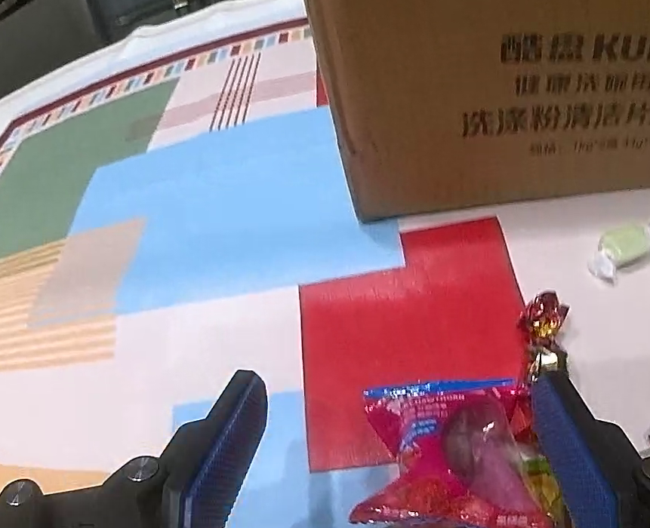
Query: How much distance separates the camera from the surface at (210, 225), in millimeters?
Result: 260mm
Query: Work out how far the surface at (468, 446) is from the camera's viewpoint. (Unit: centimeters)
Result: 13cm
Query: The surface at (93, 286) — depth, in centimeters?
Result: 25cm
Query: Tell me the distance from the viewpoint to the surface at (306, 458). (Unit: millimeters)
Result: 166mm
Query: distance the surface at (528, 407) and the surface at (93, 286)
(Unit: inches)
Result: 9in
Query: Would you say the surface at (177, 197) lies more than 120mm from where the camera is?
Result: Yes
